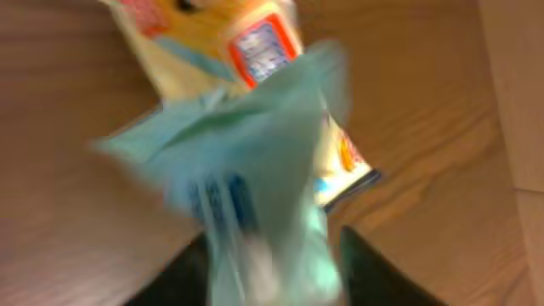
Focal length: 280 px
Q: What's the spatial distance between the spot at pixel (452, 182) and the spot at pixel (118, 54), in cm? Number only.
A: 38.1
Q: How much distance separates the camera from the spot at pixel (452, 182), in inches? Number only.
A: 13.4
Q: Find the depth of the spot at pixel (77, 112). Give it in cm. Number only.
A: 18.4
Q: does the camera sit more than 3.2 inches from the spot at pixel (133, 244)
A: Yes
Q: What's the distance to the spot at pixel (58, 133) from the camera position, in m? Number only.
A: 0.179
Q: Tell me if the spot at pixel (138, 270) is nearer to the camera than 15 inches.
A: Yes
